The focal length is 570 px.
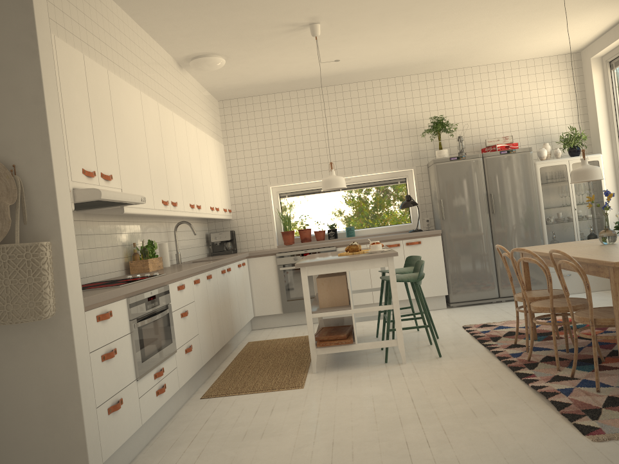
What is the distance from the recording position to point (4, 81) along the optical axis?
2.38 m

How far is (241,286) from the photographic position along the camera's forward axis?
20.4ft

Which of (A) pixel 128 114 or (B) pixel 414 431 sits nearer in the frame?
(B) pixel 414 431

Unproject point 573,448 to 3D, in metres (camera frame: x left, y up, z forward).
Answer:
(-1.18, -0.97, 2.54)

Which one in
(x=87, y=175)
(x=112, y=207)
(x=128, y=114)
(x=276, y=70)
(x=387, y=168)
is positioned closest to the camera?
(x=87, y=175)

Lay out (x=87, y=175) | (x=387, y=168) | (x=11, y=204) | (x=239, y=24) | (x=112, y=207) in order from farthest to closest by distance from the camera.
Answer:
1. (x=387, y=168)
2. (x=239, y=24)
3. (x=112, y=207)
4. (x=87, y=175)
5. (x=11, y=204)

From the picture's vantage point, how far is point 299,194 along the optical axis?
24.5 ft

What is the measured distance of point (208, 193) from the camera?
6187 millimetres

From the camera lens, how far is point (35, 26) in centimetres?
237

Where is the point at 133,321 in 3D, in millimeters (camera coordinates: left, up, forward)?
(955, -486, 3103)

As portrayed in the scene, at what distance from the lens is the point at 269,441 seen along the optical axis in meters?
3.09

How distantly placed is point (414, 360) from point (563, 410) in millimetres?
1572

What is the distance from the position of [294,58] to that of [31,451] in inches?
180

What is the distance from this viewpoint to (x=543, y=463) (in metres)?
2.43

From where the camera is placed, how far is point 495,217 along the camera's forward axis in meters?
6.61

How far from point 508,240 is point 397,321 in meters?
2.82

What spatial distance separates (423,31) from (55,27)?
3558 millimetres

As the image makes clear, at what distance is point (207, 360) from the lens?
452 cm

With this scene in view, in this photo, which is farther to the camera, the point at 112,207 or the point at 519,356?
the point at 519,356

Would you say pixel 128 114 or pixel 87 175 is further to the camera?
pixel 128 114

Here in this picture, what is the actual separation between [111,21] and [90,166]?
126 cm

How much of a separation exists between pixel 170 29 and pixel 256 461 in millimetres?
3510

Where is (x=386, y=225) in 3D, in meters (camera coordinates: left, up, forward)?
(-1.00, 0.08, 7.38)
